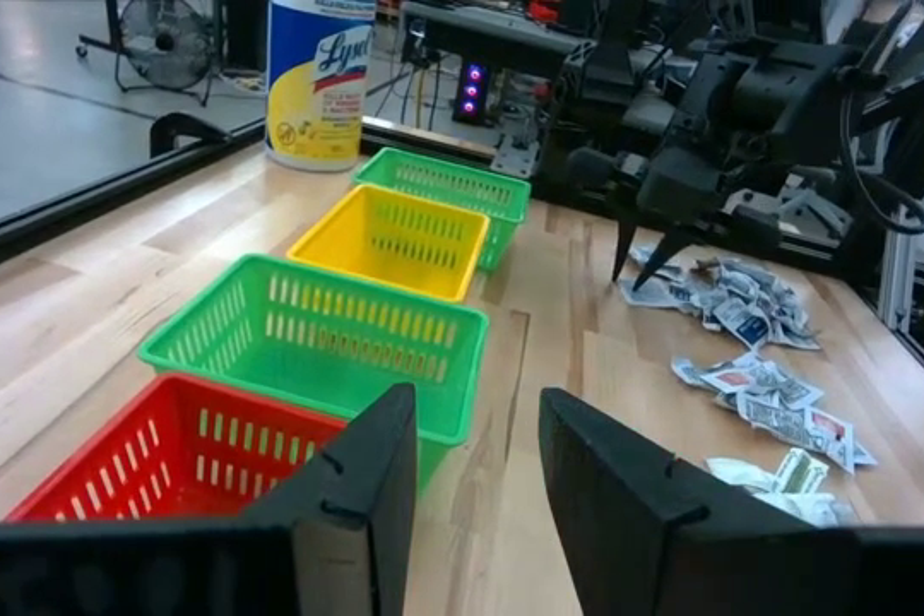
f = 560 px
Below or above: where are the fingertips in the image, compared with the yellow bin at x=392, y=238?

Below.

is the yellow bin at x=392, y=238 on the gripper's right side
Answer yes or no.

no

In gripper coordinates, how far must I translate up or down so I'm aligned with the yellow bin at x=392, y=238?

Down: 4.7 cm.

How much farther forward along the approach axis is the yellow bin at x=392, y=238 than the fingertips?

Approx. 37.1 cm.

